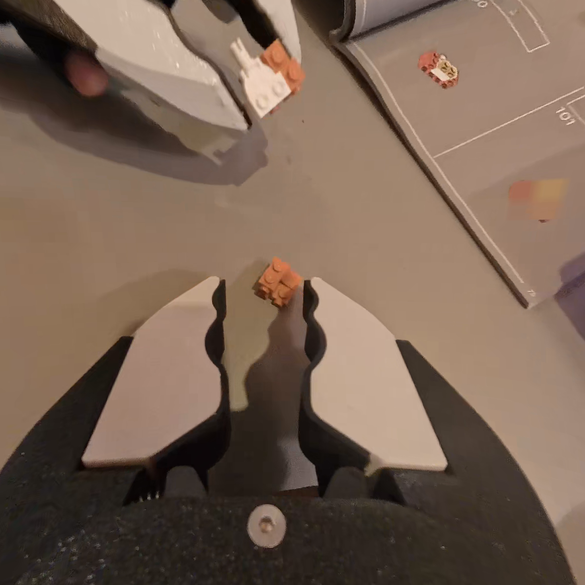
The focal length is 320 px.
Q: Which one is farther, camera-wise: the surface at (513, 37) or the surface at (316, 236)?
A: That would be the surface at (513, 37).
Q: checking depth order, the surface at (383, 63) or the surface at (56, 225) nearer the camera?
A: The surface at (56, 225) is in front.
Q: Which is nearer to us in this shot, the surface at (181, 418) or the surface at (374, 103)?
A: the surface at (181, 418)
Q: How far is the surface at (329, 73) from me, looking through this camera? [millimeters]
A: 203 millimetres from the camera.
